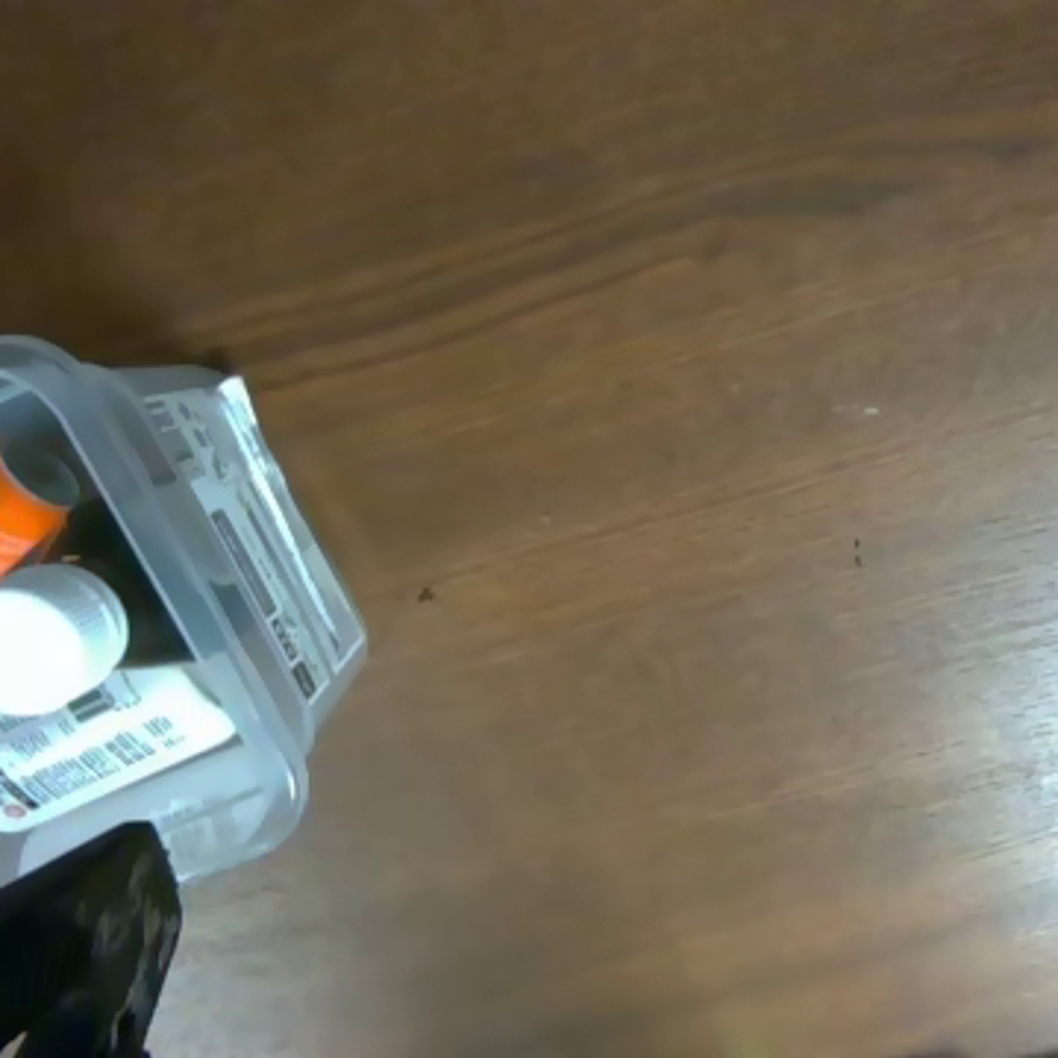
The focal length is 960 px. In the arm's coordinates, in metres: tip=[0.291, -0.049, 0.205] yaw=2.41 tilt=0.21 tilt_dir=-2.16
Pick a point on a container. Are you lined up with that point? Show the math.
Container: at (216, 556)
Spot straight below the gripper: (659, 488)
Error right in the image ≈ -0.109 m
Error up in the image ≈ -0.005 m
Image right, in the arm's axes = (cos(yaw), sin(yaw)) = (cos(2.41), sin(2.41)) = (-0.744, 0.668)
Image up, in the arm's axes = (-sin(yaw), cos(yaw)) = (-0.668, -0.744)
Move = error right * image right + error up * image up = -0.109 * (-0.744, 0.668) + (-0.005) * (-0.668, -0.744) = (0.084, -0.069) m
Goal = tip + move = (0.291, -0.049) + (0.084, -0.069) = (0.375, -0.118) m
Length of the move = sqrt(0.084^2 + (-0.069)^2) = 0.109 m
Lined up (within 0.02 m)? 0.109 >= 0.02, so no
